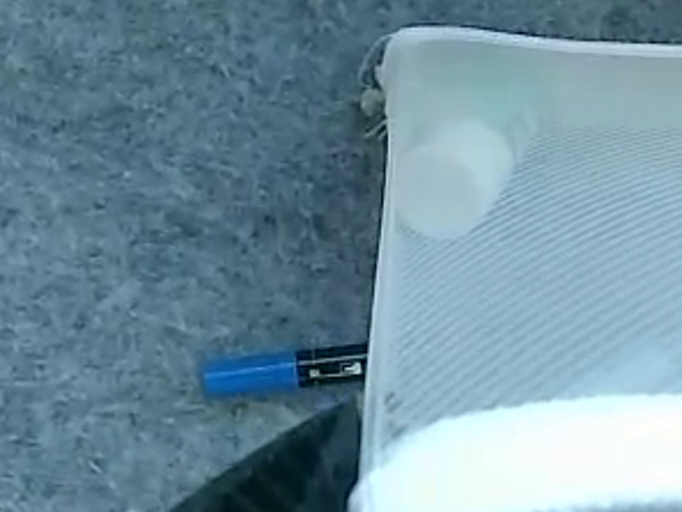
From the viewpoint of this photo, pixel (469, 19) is 283 millimetres away.
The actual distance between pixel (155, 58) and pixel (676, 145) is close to 138 millimetres.
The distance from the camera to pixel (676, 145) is 258 millimetres.
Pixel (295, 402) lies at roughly 279 millimetres from the camera.
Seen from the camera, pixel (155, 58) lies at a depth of 280 millimetres.
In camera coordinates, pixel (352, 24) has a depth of 282 millimetres.
